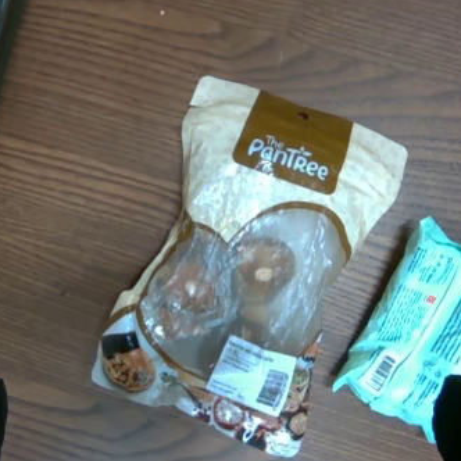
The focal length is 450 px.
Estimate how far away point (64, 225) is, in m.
0.319
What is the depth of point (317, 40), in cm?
32.4
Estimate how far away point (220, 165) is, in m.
0.289
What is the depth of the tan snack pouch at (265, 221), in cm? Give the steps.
Physical size ≈ 21.7 cm
Endpoints: (191, 415), (308, 109)
Size in pixels = sqrt((308 - 191)^2 + (415 - 109)^2) = 328 px
Distance = focal length * physical size / size in pixels = 450 * 21.7 / 328 = 29.8 cm
